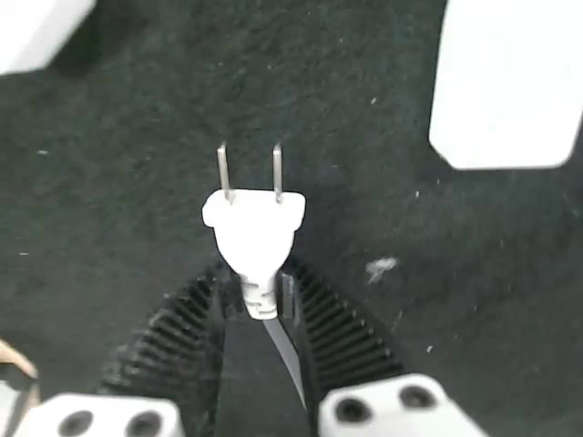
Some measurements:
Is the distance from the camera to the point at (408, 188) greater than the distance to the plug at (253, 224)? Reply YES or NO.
YES
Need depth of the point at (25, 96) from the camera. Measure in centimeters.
approximately 12.4cm
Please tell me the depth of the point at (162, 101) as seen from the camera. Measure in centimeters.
approximately 12.3cm
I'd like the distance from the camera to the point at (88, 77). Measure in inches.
approximately 4.7in
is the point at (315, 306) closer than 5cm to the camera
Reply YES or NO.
NO
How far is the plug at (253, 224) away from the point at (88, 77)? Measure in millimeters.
approximately 65mm
